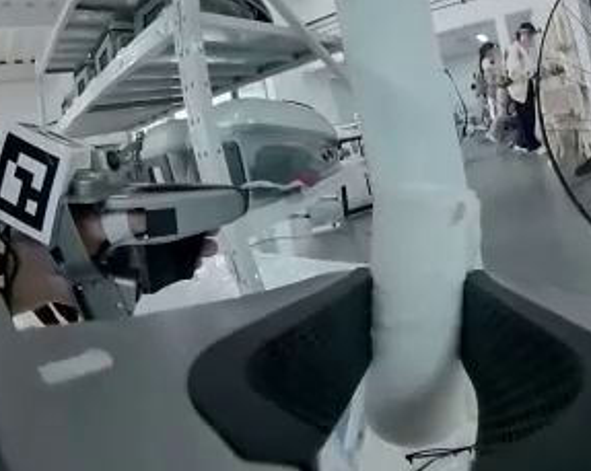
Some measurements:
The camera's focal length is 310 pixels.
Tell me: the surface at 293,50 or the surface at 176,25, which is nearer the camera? The surface at 176,25.
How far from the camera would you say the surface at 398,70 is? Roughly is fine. 68 cm.
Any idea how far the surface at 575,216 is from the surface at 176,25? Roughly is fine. 210 cm.
